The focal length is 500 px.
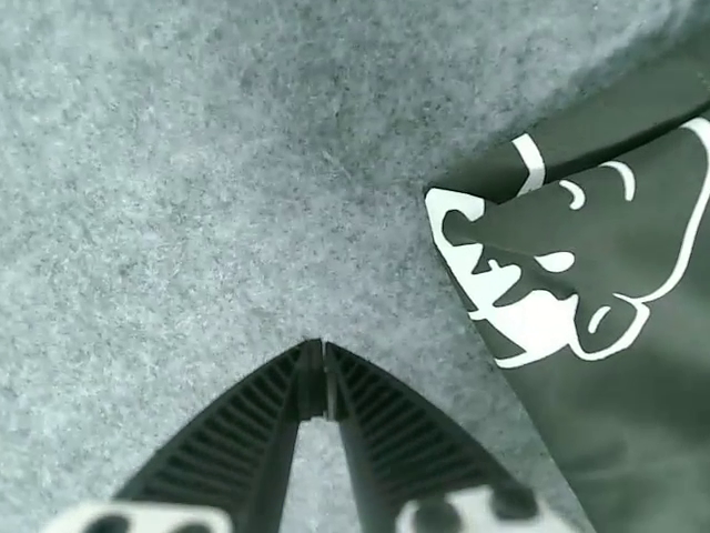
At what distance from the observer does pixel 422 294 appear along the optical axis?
192 mm

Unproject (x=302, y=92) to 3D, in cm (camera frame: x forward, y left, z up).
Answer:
(17.2, 1.5, 5.7)

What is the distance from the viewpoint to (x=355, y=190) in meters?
0.180

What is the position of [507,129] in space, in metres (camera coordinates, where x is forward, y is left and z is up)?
(0.173, -0.055, 0.045)

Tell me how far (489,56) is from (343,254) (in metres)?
0.084

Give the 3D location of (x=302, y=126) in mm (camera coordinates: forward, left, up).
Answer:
(175, 15, 47)

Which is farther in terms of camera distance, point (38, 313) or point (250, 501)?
point (38, 313)

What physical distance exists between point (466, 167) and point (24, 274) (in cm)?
16.7

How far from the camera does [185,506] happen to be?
0.254 feet

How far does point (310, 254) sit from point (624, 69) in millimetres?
123

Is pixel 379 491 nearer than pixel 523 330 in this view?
Yes

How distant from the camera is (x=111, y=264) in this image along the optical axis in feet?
0.622

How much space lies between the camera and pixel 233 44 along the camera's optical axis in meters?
0.168

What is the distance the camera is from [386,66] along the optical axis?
0.168 meters

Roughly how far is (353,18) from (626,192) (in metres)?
0.104

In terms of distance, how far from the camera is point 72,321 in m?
0.196

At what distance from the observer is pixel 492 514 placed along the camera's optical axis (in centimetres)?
7.7

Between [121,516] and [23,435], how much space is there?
17.3 cm

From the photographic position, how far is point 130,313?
0.641 ft

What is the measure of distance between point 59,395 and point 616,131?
0.746 feet
